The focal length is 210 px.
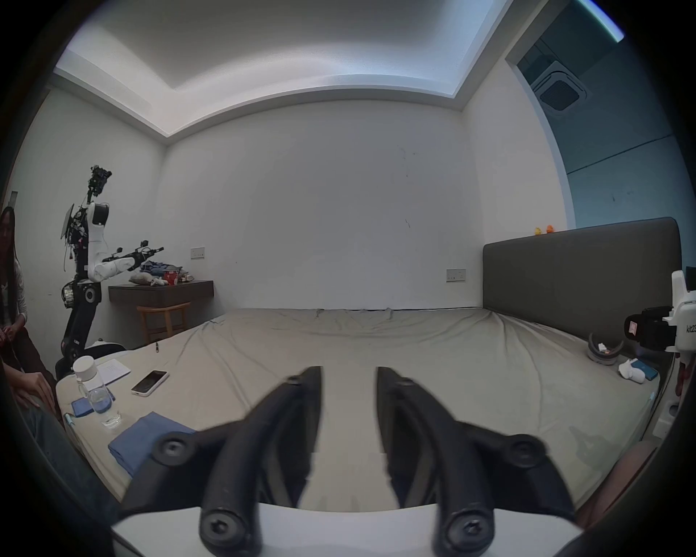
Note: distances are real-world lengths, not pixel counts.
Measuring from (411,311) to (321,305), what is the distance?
65.6 cm

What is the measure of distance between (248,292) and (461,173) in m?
1.993

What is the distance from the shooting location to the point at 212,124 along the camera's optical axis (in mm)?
1408

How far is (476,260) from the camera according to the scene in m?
1.428

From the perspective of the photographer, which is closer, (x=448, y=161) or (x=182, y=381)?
(x=182, y=381)

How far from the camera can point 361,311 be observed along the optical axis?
143.6 centimetres

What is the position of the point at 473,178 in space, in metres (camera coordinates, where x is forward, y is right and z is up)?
(1.393, 1.044, 0.846)

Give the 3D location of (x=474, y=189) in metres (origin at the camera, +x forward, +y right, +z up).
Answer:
(1.399, 1.043, 0.742)

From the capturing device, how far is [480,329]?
89.2 centimetres

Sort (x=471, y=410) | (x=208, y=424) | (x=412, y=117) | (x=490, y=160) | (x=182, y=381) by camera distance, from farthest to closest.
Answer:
1. (x=412, y=117)
2. (x=490, y=160)
3. (x=182, y=381)
4. (x=471, y=410)
5. (x=208, y=424)

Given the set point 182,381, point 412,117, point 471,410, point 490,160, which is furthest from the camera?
point 412,117

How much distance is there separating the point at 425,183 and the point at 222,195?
1.686 metres

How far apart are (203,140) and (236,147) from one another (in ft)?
1.699

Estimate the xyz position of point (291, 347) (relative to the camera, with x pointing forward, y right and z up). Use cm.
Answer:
(78.8, -23.1, -27.4)

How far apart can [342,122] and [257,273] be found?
144.6cm

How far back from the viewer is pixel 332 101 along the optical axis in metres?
1.409

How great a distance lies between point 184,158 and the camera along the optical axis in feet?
4.812

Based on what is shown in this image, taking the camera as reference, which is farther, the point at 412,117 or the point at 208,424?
the point at 412,117

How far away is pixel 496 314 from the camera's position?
1121 millimetres

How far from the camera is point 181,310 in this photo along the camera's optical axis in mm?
1286

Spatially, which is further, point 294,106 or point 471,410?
point 294,106

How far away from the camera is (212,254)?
151.5 cm

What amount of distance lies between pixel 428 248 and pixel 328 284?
0.787 metres
